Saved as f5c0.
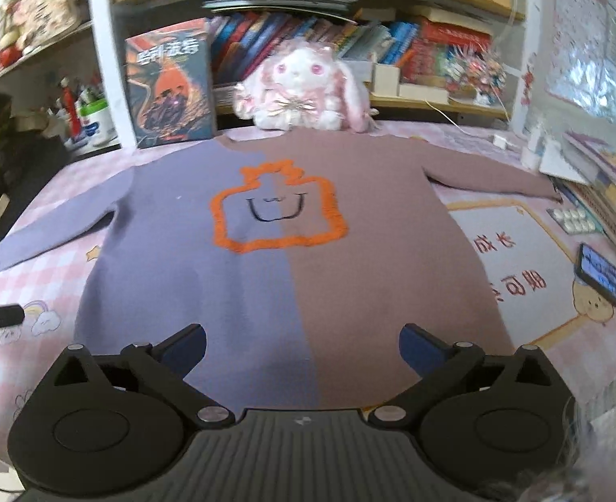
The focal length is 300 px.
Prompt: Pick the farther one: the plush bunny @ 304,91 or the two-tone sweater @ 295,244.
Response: The plush bunny

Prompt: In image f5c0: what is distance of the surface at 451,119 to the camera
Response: 23.1 in

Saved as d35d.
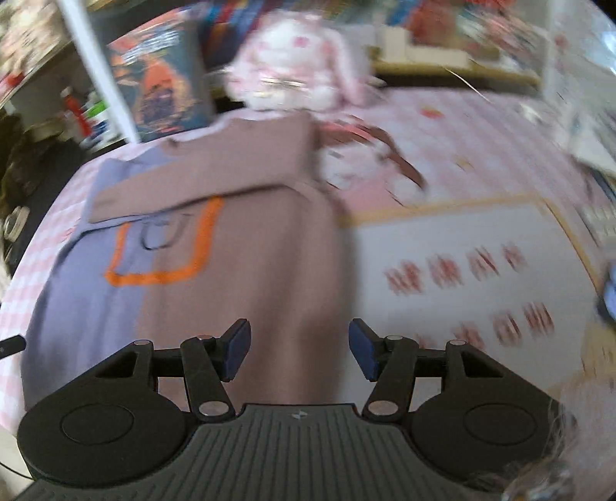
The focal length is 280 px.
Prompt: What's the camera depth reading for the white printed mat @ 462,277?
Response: 7.9 in

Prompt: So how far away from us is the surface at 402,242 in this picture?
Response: 9.1 in

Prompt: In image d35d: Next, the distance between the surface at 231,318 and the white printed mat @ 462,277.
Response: 7.2 in

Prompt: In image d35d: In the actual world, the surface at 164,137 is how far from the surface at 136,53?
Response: 7.1 in

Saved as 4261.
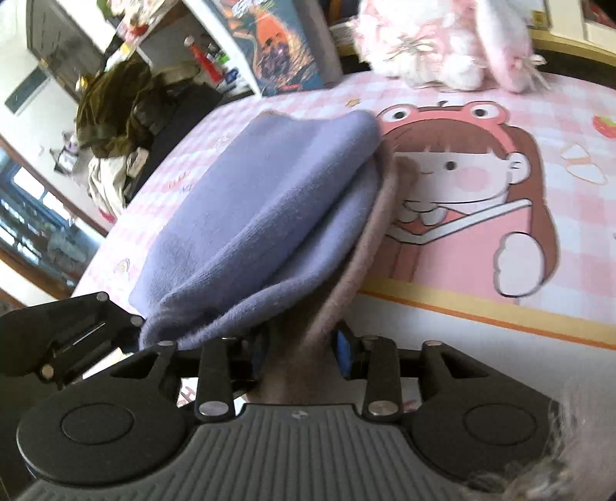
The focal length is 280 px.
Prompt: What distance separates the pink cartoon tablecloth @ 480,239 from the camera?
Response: 5.9 in

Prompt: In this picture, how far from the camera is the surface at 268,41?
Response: 14.0 in

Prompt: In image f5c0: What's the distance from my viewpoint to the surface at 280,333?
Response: 8.2 in

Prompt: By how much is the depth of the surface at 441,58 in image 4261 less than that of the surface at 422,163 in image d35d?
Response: 3.0 in

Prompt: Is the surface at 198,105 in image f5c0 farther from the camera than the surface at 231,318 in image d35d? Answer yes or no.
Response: Yes

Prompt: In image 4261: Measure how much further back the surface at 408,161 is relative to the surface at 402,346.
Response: 2.8 in

